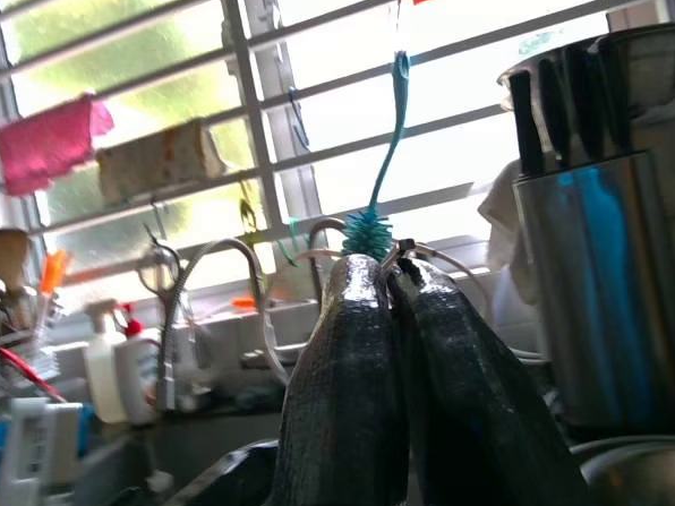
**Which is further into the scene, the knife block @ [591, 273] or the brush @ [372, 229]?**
the brush

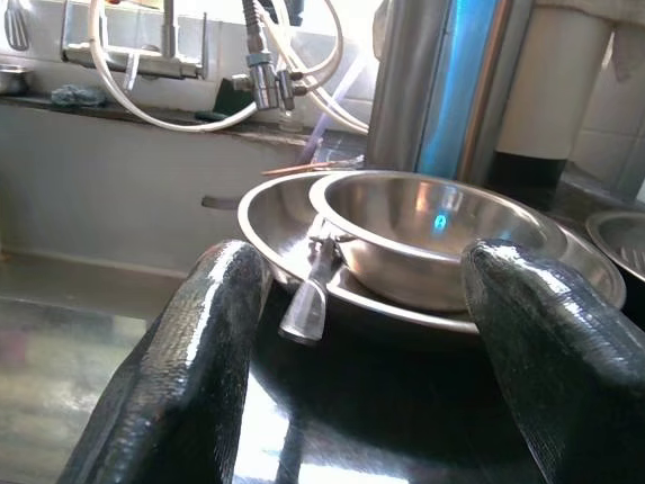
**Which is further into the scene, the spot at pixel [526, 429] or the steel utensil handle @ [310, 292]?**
the steel utensil handle @ [310, 292]

